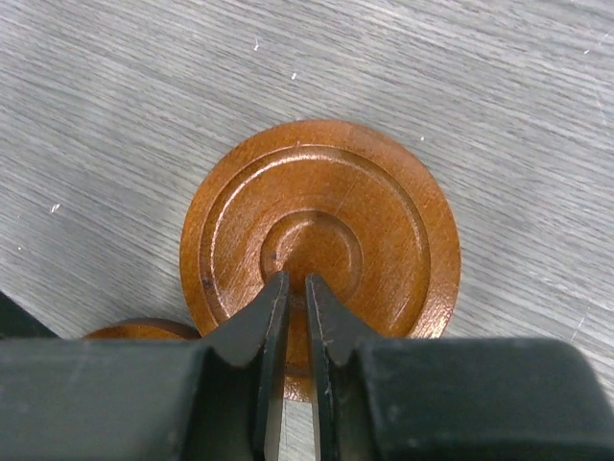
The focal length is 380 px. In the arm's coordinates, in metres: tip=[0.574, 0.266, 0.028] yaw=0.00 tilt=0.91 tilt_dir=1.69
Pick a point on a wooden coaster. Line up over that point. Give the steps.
Wooden coaster: at (327, 197)
Where the gripper would land: (297, 279)
Gap right in the picture ≈ 0.013 m
Gap up in the picture ≈ 0.032 m
Picture right, in the arm's axes = (cos(yaw), sin(yaw)) = (cos(0.00), sin(0.00)) = (1.000, 0.000)
Picture up, in the arm's axes = (-sin(yaw), cos(yaw)) = (0.000, 1.000)
Move = gap right · picture right + gap up · picture up = 0.013 · (1.000, 0.000) + 0.032 · (0.000, 1.000) = (0.013, 0.032) m
Goal = tip + move = (0.574, 0.266) + (0.013, 0.032) = (0.587, 0.298) m
Distance to move = √(0.013² + 0.032²) = 0.035 m
Lined up to begin with (within 0.02 m)? 0.035 ≥ 0.02, so no
